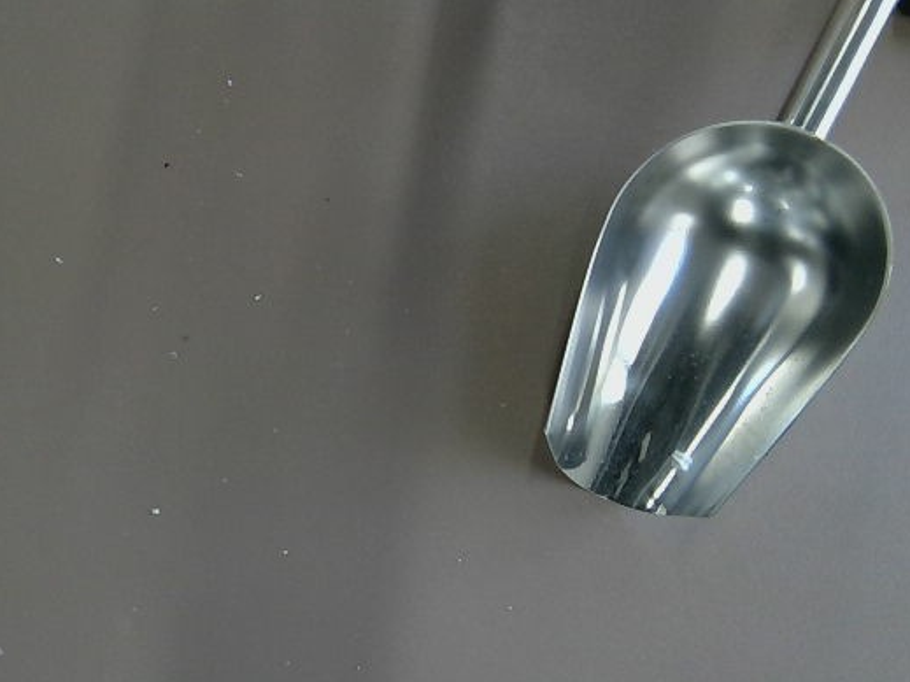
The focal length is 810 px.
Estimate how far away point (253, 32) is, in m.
0.341
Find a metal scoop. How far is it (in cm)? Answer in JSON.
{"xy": [719, 318], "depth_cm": 29.6}
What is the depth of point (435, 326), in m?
0.328
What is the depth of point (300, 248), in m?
0.333
